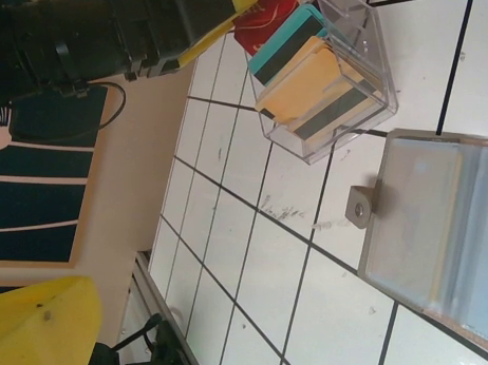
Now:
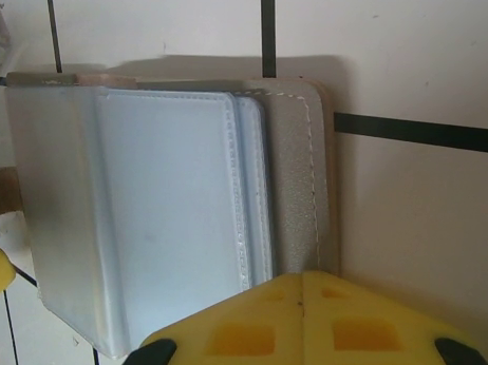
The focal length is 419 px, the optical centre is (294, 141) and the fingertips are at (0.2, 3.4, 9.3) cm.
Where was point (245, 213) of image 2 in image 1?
out of view
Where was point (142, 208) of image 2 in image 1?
out of view
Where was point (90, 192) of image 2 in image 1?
[456, 206]
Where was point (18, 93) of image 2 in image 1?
[406, 142]
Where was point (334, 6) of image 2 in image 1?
out of view
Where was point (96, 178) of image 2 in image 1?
[466, 199]
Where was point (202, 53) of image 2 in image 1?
out of view
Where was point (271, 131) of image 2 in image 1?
out of view
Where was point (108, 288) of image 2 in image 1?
[453, 266]
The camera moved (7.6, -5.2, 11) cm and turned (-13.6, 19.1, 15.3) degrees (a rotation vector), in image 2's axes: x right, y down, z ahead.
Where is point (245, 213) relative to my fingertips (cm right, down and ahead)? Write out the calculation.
Same point in image 1: out of view, so can't triangulate
Depth by eye ≈ 9.6 cm
Right of the camera = (x − centre x) × depth ÷ focal length = (245 − 294) × 9.6 ÷ 419 = -1.1 cm
Down from the camera = (y − centre y) × depth ÷ focal length = (213 − 141) × 9.6 ÷ 419 = 1.6 cm
From the fingertips = (right, down, depth) − fingertips = (-1.1, 1.6, 9.6) − (0.2, 3.4, 9.3) = (-1.3, -1.8, 0.3) cm
If I closed now, would that point be between the fingertips? maybe
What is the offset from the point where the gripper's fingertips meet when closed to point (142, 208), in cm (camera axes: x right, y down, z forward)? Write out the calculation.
Same point in image 1: out of view, so can't triangulate
Depth by eye ≈ 12.1 cm
Right of the camera = (x − centre x) × depth ÷ focal length = (142 − 294) × 12.1 ÷ 419 = -4.4 cm
Down from the camera = (y − centre y) × depth ÷ focal length = (208 − 141) × 12.1 ÷ 419 = 1.9 cm
From the fingertips = (right, down, depth) − fingertips = (-4.4, 1.9, 12.1) − (0.2, 3.4, 9.3) = (-4.6, -1.5, 2.8) cm
If I closed now, would that point be between the fingertips? no
